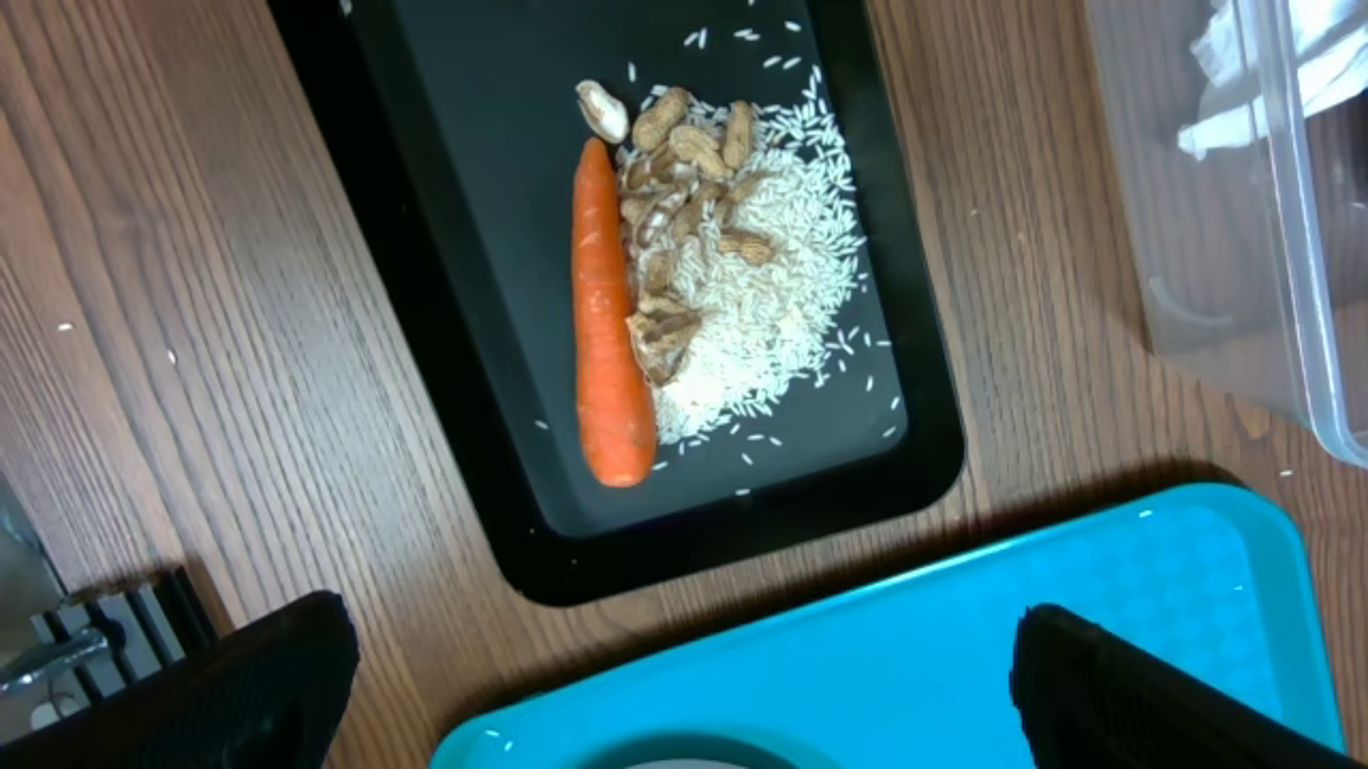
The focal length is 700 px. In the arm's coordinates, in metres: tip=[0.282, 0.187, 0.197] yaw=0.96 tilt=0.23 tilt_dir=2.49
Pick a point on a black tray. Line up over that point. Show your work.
Black tray: pixel (407, 63)
Where the gripper would land: (681, 371)
Gap right in the image ≈ -0.106 m
Gap up in the image ≈ 0.115 m
Image right, in the arm's axes = (cos(yaw), sin(yaw)) = (cos(0.96), sin(0.96)) = (0.574, 0.819)
Image up, in the arm's axes = (-sin(yaw), cos(yaw)) = (-0.819, 0.574)
Move = gap right · image right + gap up · image up = -0.106 · (0.574, 0.819) + 0.115 · (-0.819, 0.574) = (-0.155, -0.021) m
Goal = tip + move = (0.282, 0.187) + (-0.155, -0.021) = (0.127, 0.166) m
Length of the move = √((-0.155)² + (-0.021)²) = 0.156 m
Lined up before the move (within 0.02 m)? 0.156 ≥ 0.02, so no
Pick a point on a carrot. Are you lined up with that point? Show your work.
Carrot: pixel (614, 406)
Where the gripper would land: (681, 371)
Gap right in the image ≈ -0.025 m
Gap up in the image ≈ -0.014 m
Image right, in the arm's axes = (cos(yaw), sin(yaw)) = (cos(0.96), sin(0.96)) = (0.574, 0.819)
Image up, in the arm's axes = (-sin(yaw), cos(yaw)) = (-0.819, 0.574)
Move = gap right · image right + gap up · image up = -0.025 · (0.574, 0.819) + (-0.014) · (-0.819, 0.574) = (-0.003, -0.029) m
Goal = tip + move = (0.282, 0.187) + (-0.003, -0.029) = (0.279, 0.158) m
Length of the move = √((-0.003)² + (-0.029)²) = 0.029 m
Lined up (within 0.02 m)? 0.029 ≥ 0.02, so no
